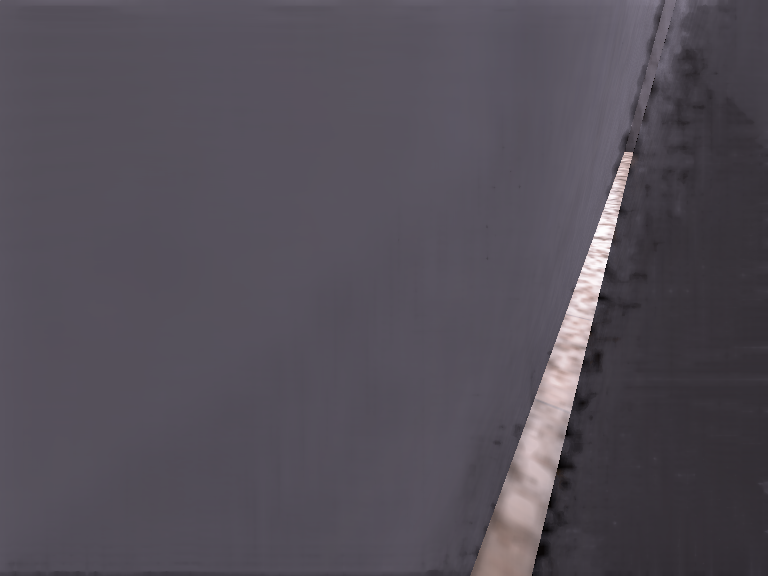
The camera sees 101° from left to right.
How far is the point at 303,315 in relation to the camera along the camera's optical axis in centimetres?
7.7

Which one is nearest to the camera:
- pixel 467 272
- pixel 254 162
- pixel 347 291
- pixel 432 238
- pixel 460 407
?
pixel 254 162

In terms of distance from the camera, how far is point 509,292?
0.26m

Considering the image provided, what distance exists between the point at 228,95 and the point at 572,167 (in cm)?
45.4

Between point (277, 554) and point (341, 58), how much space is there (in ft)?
0.42

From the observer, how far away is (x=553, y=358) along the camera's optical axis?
905 millimetres

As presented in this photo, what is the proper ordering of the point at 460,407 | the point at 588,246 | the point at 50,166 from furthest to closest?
the point at 588,246 → the point at 460,407 → the point at 50,166

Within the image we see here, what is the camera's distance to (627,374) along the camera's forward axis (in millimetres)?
163

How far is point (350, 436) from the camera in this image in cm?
10.7

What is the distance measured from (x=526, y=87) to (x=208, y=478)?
220 mm

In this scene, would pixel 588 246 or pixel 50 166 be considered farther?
pixel 588 246

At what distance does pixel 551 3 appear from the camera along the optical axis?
0.587 feet

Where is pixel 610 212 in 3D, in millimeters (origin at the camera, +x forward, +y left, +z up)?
(1888, -1351, 450)

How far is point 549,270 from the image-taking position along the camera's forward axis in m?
0.45

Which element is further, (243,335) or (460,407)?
(460,407)

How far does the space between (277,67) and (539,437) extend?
830mm

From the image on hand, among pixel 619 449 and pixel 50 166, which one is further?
pixel 619 449

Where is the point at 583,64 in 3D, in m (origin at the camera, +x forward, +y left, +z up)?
(0.301, -0.190, 0.213)

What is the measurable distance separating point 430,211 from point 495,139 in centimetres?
7.0

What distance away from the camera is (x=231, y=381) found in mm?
64

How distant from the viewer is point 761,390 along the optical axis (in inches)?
1.91

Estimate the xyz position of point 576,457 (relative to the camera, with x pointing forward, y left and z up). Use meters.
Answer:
(0.309, -0.188, -0.166)

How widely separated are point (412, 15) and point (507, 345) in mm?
285
